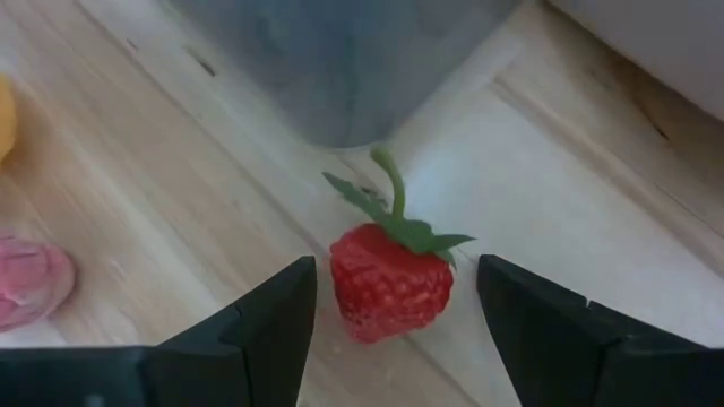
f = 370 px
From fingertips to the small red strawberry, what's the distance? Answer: 1 cm
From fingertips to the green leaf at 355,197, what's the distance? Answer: 3 cm
